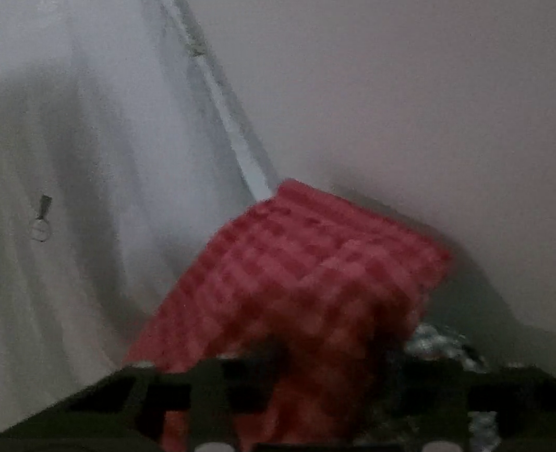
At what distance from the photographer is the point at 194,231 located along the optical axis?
15.69 inches

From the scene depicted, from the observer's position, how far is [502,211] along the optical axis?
122 mm

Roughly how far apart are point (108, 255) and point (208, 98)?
18.9cm

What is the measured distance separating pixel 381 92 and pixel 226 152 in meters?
0.272

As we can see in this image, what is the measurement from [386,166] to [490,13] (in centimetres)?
10.8

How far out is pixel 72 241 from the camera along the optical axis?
13.90 inches

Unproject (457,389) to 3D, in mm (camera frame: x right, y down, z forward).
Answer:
(37, 34, 69)

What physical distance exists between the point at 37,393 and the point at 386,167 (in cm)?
43.4

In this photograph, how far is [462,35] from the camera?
9.2 cm

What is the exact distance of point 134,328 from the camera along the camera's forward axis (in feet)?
1.268

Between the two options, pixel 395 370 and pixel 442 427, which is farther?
pixel 395 370

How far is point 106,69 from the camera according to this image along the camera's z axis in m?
0.337

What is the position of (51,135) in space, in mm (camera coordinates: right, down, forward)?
(-227, -89, 329)

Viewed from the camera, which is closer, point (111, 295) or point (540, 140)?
point (540, 140)

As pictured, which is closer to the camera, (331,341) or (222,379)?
(222,379)

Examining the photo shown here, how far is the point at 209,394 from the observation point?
0.075 m

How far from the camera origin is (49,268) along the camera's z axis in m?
0.347
